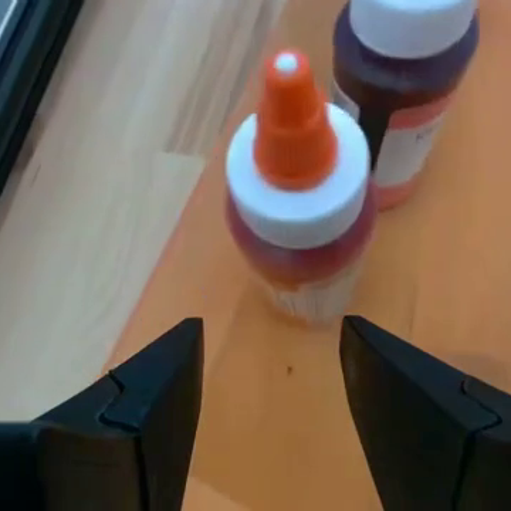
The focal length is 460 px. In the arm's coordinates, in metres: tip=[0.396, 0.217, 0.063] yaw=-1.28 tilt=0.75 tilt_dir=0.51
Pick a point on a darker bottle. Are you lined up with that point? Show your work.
Darker bottle: at (405, 71)
Where the gripper would land, going straight down: (295, 374)
Error right in the image ≈ 0.036 m
Error up in the image ≈ 0.061 m
Image right, in the arm's axes = (cos(yaw), sin(yaw)) = (cos(-1.28), sin(-1.28)) = (0.287, -0.958)
Image up, in the arm's axes = (-sin(yaw), cos(yaw)) = (0.958, 0.287)
Move = error right × image right + error up × image up = 0.036 × (0.287, -0.958) + 0.061 × (0.958, 0.287) = (0.069, -0.017) m
Goal = tip + move = (0.396, 0.217) + (0.069, -0.017) = (0.465, 0.200) m
Length of the move = √(0.069² + (-0.017)²) = 0.071 m
Lined up (within 0.02 m)? 0.071 ≥ 0.02, so no
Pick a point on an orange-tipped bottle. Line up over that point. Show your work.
Orange-tipped bottle: at (297, 199)
Where the gripper would land, going straight down: (295, 374)
Error right in the image ≈ 0.008 m
Error up in the image ≈ 0.026 m
Image right, in the arm's axes = (cos(yaw), sin(yaw)) = (cos(-1.28), sin(-1.28)) = (0.287, -0.958)
Image up, in the arm's axes = (-sin(yaw), cos(yaw)) = (0.958, 0.287)
Move = error right × image right + error up × image up = 0.008 × (0.287, -0.958) + 0.026 × (0.958, 0.287) = (0.027, 0.000) m
Goal = tip + move = (0.396, 0.217) + (0.027, 0.000) = (0.423, 0.217) m
Length of the move = √(0.027² + 0.000²) = 0.027 m
Already lined up (within 0.02 m)? 0.027 ≥ 0.02, so no
